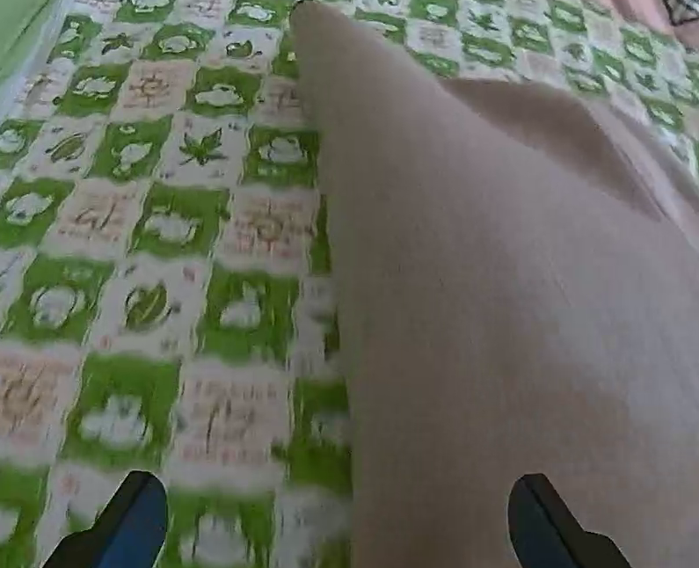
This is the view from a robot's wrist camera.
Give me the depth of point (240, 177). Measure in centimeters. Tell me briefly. About 26.3 centimeters.
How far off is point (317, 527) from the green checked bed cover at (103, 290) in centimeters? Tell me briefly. Straight line: 13.0 centimeters.
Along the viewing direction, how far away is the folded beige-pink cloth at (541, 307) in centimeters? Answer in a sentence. The folded beige-pink cloth at (541, 307) sits about 16.8 centimeters away.
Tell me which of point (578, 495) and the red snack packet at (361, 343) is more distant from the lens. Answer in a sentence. I don't see the red snack packet anywhere in the frame.
